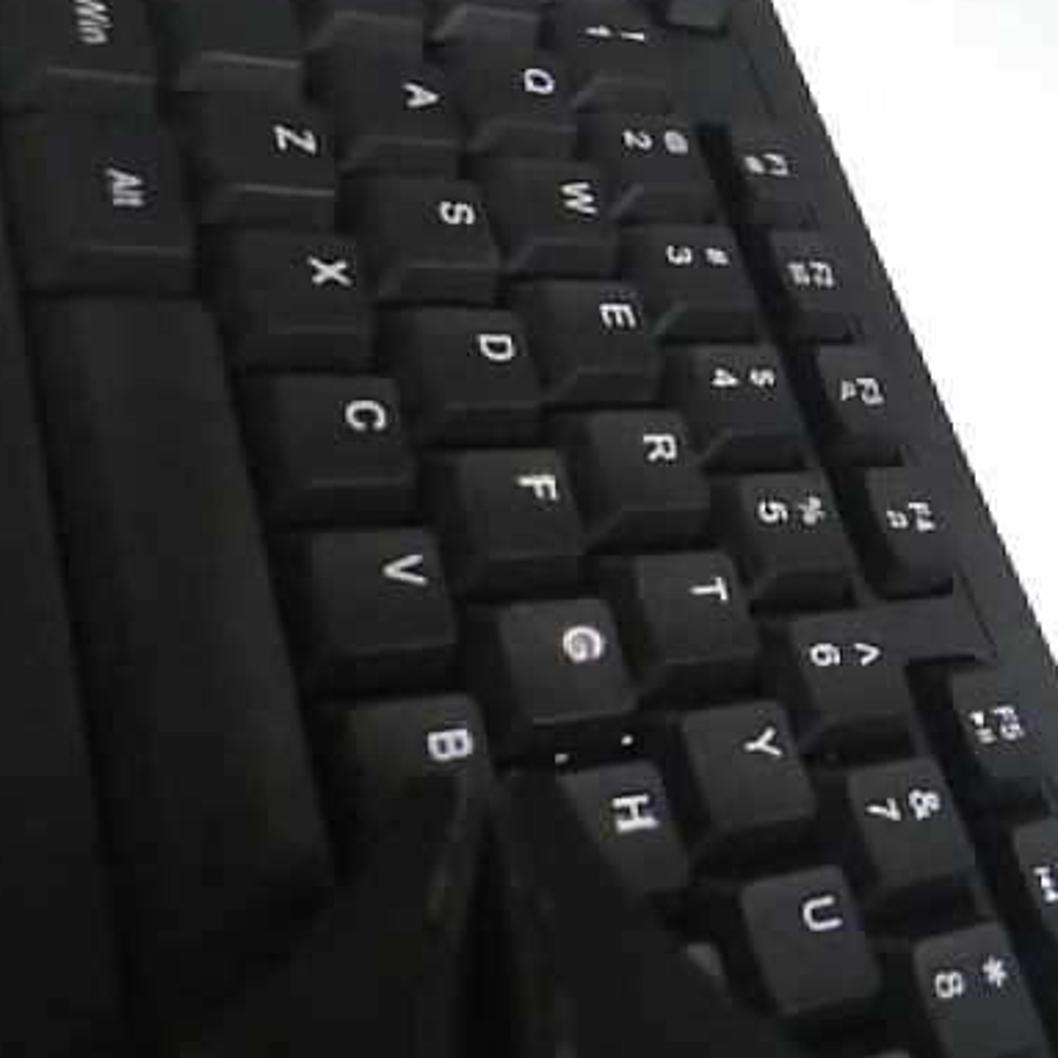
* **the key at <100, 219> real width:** 1.8 centimeters
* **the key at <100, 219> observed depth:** 14.5 centimeters
